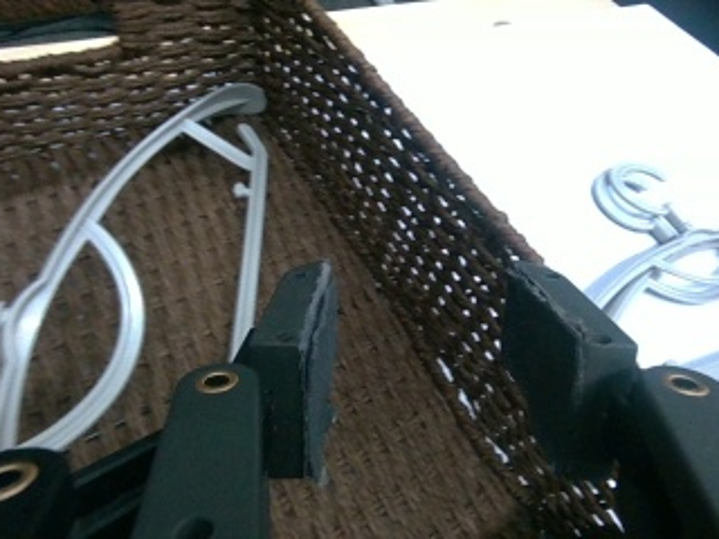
Check if the point at <481, 378> is closer to camera than the point at <376, 227>.
yes
The point at <113, 369> — depth in centimeters?
~21.4 cm
How far from the camera would you say the point at <484, 171> is in centimeters?
~40.1 cm
how much deeper in the frame is the point at <165, 59> than the point at <365, 149>
Answer in centimeters.
~4.5 cm
the depth at the point at <625, 351> in centimeters?
~7.2 cm
How far is the point at <376, 227> away from the point at <625, 351> in centimeters?
~22.0 cm
How far apart, point to point, are the point at <113, 369> and the point at <481, 378> in centimeters?
~17.1 cm
